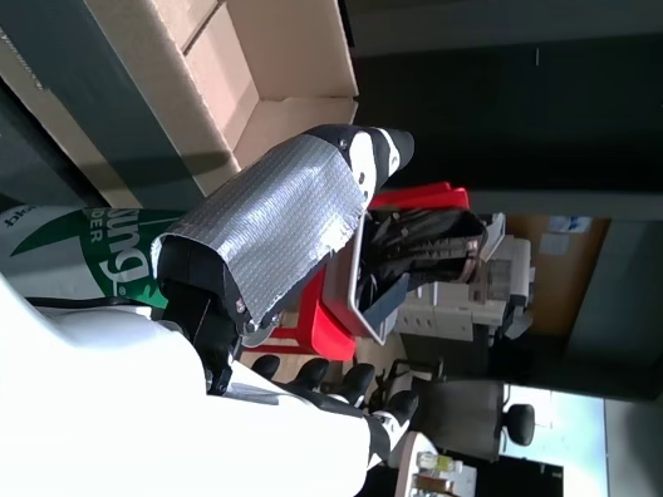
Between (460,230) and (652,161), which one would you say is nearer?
(460,230)

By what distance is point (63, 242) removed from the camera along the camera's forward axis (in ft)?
0.62

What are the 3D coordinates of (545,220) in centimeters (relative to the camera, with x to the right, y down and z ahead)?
(170.3, -22.5, 399.4)

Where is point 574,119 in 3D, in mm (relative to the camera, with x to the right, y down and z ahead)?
(1299, -690, 2681)

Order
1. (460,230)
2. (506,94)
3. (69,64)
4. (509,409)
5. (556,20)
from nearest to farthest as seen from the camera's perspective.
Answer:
1. (69,64)
2. (460,230)
3. (556,20)
4. (506,94)
5. (509,409)

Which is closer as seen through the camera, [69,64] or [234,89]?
[69,64]

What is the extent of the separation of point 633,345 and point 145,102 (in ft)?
16.89

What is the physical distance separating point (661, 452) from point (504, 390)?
2.27 meters

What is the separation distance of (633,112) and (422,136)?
1.09 metres

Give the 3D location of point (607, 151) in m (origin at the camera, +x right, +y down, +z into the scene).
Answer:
(1.534, -0.543, 2.796)

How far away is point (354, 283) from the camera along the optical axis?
133.8 centimetres

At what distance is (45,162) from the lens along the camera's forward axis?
0.23m

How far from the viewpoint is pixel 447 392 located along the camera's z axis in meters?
3.16

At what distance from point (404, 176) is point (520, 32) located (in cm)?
125.3

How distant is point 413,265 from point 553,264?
318.1 cm

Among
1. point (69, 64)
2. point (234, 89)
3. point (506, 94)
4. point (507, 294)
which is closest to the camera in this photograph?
point (69, 64)

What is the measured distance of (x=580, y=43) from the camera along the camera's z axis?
90.67 inches

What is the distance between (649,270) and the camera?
12.272 feet

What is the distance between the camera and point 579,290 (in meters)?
4.33

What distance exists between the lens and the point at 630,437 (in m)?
4.47

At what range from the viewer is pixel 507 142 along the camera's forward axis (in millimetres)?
2919

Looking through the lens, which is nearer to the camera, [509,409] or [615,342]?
[509,409]

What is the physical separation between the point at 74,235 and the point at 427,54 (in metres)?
2.60
